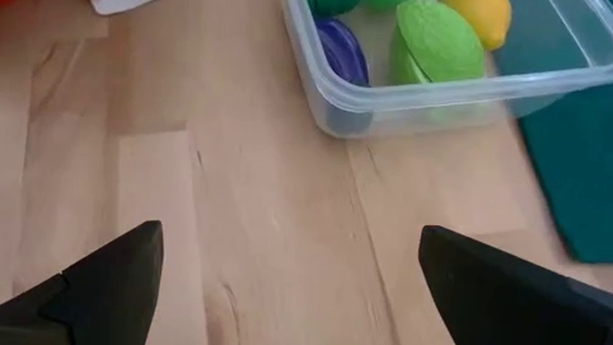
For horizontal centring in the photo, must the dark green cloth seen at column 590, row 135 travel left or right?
Left
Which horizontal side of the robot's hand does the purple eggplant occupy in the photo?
Right
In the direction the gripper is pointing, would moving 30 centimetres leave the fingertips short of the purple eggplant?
No
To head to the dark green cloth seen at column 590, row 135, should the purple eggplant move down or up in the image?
Down
